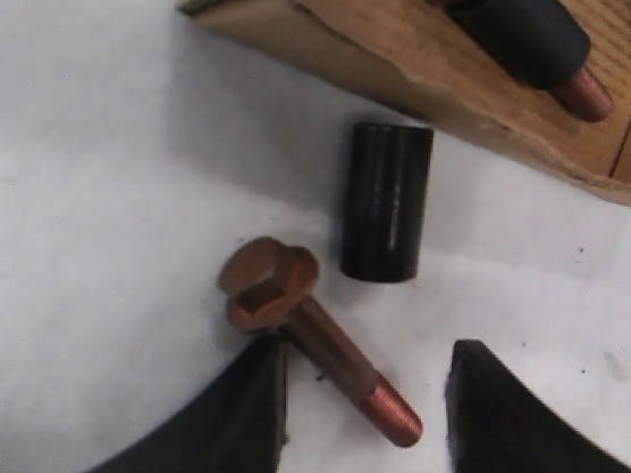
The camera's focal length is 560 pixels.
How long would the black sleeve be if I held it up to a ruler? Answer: Around 33 millimeters
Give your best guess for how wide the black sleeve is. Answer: Around 18 millimeters
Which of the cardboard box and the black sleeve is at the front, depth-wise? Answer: The cardboard box
